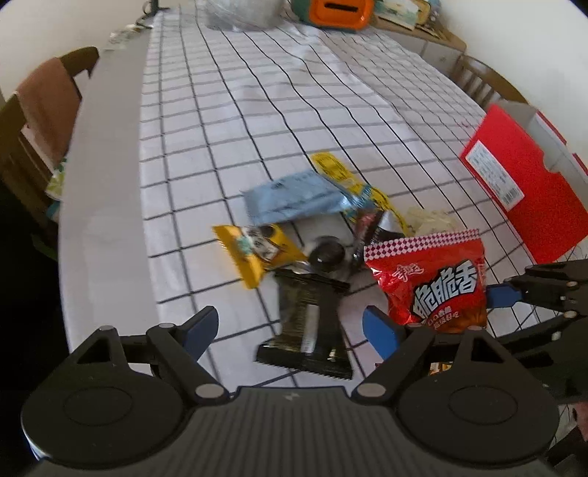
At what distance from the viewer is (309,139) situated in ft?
0.968

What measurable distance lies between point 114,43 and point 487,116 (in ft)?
2.566

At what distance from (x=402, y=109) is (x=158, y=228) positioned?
391 mm

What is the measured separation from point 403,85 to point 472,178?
0.249m

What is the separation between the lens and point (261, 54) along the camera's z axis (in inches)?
16.39

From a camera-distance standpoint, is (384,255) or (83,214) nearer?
(384,255)

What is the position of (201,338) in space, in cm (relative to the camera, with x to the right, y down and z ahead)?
(-4.0, 4.1, 11.2)

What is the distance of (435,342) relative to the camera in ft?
0.275

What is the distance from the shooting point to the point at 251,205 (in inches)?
8.61

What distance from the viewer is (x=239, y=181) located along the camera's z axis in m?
0.250

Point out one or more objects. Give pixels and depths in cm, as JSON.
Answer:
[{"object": "white checked cloth", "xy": [257, 109], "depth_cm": 31.3}]

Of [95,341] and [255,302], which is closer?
[95,341]

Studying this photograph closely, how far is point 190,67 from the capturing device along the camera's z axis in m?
0.365

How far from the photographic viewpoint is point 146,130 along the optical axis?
27.3cm

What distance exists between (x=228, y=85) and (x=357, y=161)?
21.8 centimetres

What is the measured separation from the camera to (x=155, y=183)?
236 mm

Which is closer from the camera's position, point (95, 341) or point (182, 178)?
point (95, 341)

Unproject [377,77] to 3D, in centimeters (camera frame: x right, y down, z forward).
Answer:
(16.2, -31.6, 43.4)
